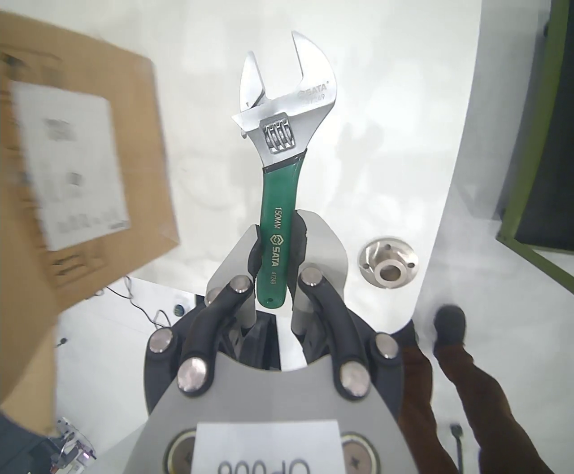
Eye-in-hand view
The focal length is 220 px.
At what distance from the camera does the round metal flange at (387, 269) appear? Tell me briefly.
It's about 210 millimeters away.
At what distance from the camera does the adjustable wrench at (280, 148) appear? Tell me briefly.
It's about 103 millimeters away.
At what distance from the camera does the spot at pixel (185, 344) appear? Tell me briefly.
It's about 65 millimeters away.
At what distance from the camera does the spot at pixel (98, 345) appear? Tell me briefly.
It's about 1782 millimeters away.
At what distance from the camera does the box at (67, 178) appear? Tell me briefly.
It's about 172 millimeters away.
